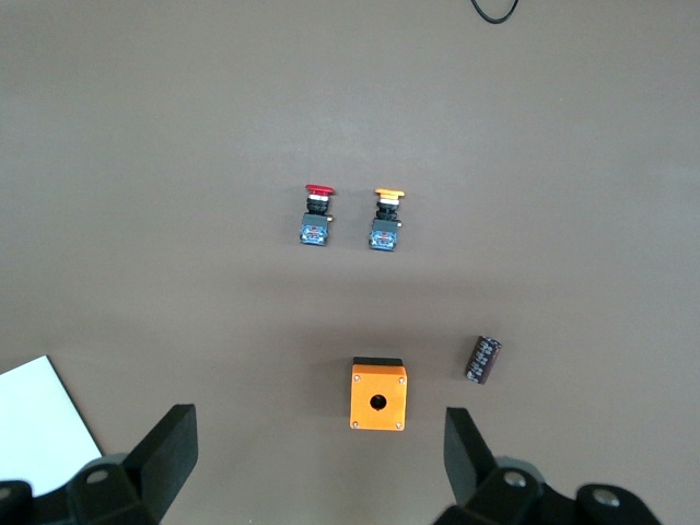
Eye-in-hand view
Question: How wide does the orange box measure?
Answer: 0.072 m.

Question: Camera-to-orange box range?
Answer: 0.554 m.

